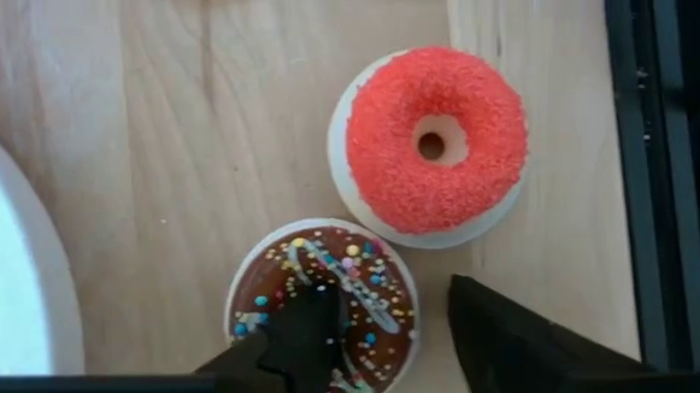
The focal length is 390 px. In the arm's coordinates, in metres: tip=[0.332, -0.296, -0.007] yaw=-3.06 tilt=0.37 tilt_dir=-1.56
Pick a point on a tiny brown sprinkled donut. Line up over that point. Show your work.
Tiny brown sprinkled donut: pixel (360, 269)
Spot straight below the gripper: (388, 286)
Error right in the picture ≈ -0.009 m
Error up in the picture ≈ 0.006 m
Picture right, in the arm's axes = (cos(yaw), sin(yaw)) = (cos(-3.06), sin(-3.06)) = (-0.997, -0.082)
Picture up, in the arm's axes = (-sin(yaw), cos(yaw)) = (0.082, -0.997)
Move = error right · picture right + error up · picture up = -0.009 · (-0.997, -0.082) + 0.006 · (0.082, -0.997) = (0.009, -0.005) m
Target = tip + move = (0.332, -0.296) + (0.009, -0.005) = (0.341, -0.301) m
Length of the move = √(0.009² + (-0.005)²) = 0.010 m
Already lined up (within 0.02 m)? 0.010 < 0.02, so yes
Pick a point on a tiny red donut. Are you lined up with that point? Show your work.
Tiny red donut: pixel (434, 136)
Spot straight below the gripper: (388, 286)
Error right in the picture ≈ 0.009 m
Error up in the picture ≈ 0.038 m
Picture right, in the arm's axes = (cos(yaw), sin(yaw)) = (cos(-3.06), sin(-3.06)) = (-0.997, -0.082)
Picture up, in the arm's axes = (-sin(yaw), cos(yaw)) = (0.082, -0.997)
Move = error right · picture right + error up · picture up = 0.009 · (-0.997, -0.082) + 0.038 · (0.082, -0.997) = (-0.006, -0.039) m
Target = tip + move = (0.332, -0.296) + (-0.006, -0.039) = (0.326, -0.335) m
Length of the move = √((-0.006)² + (-0.039)²) = 0.039 m
Lined up (within 0.02 m)? 0.039 ≥ 0.02, so no
